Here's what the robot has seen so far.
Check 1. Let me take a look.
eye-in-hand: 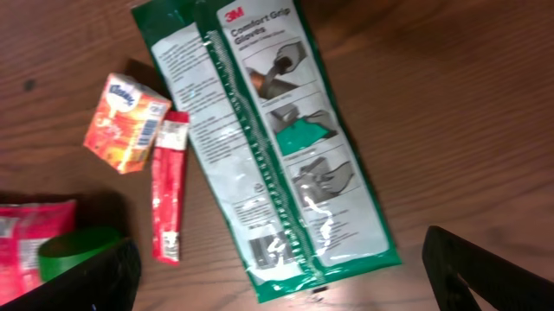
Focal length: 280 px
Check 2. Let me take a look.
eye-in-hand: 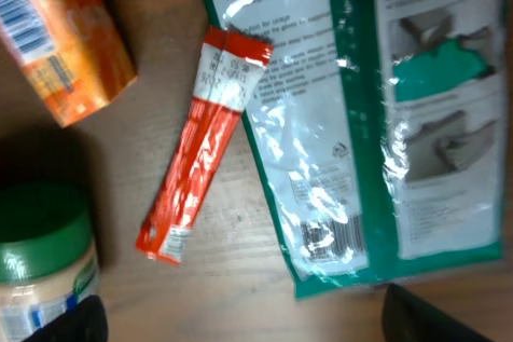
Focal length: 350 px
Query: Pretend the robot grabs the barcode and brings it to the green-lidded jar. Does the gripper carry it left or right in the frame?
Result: Left.
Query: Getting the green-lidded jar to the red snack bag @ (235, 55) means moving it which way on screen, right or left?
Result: Right.
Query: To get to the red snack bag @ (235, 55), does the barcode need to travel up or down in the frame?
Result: Up.
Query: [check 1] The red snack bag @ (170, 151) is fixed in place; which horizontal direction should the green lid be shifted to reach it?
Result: Right.
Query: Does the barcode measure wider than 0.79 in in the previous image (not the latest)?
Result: Yes.
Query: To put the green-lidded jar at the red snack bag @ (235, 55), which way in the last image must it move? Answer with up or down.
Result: Up.
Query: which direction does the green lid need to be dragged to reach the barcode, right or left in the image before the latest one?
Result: Right.
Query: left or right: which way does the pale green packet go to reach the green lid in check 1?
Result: Left.
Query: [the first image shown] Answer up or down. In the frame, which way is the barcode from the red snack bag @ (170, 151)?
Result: Down.
